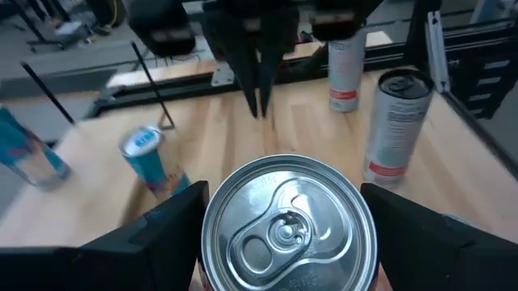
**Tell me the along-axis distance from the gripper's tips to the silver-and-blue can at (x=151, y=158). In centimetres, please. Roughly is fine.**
19 cm

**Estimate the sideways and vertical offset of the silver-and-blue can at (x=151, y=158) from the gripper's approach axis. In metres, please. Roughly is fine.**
0.14 m left, 0.06 m down

